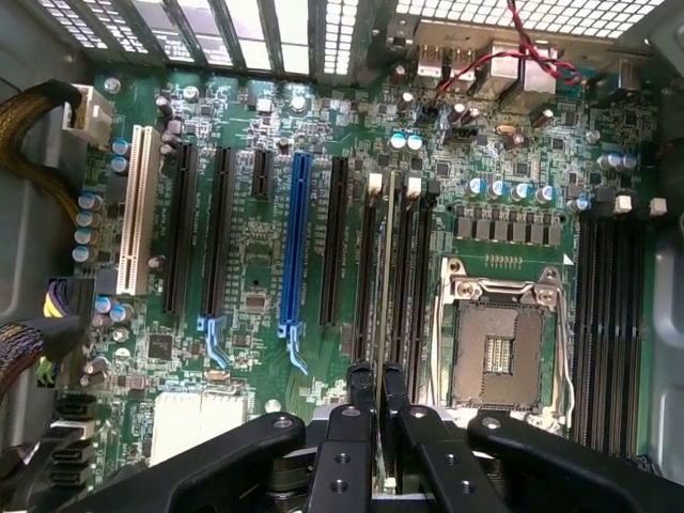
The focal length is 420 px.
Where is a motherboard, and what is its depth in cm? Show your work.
Position in the image: (279, 234)
Opposite edges: (78, 276), (577, 289)
Apparent size = √((577 - 78)² + (289 - 276)²) = 499 px
Real size ≈ 27.3 cm
Depth = focal length · real size / apparent size = 420 · 27.3 / 499 = 23.0 cm
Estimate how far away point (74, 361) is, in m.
0.208
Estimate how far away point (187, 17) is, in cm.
18.3
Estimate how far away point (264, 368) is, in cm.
22.5
